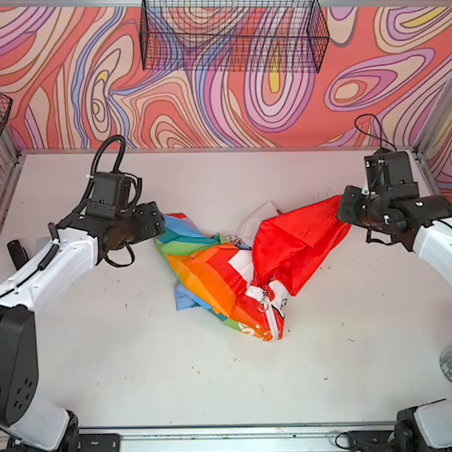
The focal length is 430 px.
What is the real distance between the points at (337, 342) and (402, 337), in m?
0.134
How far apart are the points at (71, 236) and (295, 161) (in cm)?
75.9
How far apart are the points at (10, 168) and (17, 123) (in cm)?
14.5
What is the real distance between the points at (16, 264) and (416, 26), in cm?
105.9
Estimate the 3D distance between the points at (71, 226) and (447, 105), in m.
1.014
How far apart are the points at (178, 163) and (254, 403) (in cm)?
67.7
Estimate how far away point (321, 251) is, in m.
0.853
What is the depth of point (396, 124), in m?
1.213
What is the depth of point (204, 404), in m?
0.825
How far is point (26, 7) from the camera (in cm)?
94.7
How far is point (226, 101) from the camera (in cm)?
115.0
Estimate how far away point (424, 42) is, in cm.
101.6
